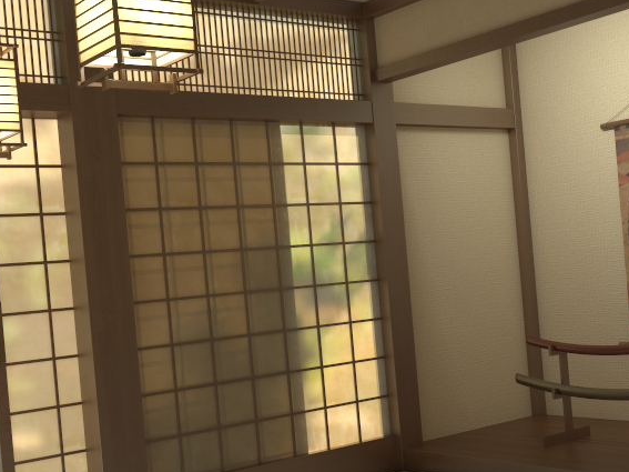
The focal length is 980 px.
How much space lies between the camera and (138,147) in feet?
17.6

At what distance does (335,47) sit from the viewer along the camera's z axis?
247 inches

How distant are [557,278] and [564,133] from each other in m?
1.02

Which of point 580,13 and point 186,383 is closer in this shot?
point 580,13

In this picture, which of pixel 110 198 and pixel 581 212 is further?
pixel 581 212

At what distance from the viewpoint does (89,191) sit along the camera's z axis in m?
5.08

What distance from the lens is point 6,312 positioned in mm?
4963

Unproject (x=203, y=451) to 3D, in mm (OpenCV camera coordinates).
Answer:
(-620, 1203, 5456)

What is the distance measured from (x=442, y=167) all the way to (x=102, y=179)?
256 cm

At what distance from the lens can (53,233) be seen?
5155 mm

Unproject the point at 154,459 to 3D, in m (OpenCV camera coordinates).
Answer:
(-0.86, 1.20, 5.27)

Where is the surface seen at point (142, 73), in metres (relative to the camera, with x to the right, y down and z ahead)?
(-0.94, -0.88, 5.43)

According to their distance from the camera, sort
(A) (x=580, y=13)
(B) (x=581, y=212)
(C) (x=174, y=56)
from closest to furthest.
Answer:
(C) (x=174, y=56) → (A) (x=580, y=13) → (B) (x=581, y=212)

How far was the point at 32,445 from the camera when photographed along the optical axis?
16.4ft

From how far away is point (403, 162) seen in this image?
21.4 feet

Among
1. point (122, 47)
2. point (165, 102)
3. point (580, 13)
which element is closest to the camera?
point (122, 47)

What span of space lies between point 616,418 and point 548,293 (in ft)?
3.27

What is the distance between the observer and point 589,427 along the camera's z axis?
6154mm

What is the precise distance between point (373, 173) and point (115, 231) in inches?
74.1

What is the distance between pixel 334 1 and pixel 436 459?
114 inches

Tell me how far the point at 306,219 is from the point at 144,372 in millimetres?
1420

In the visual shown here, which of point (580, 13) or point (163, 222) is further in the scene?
point (163, 222)

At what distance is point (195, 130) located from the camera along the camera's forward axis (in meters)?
5.60
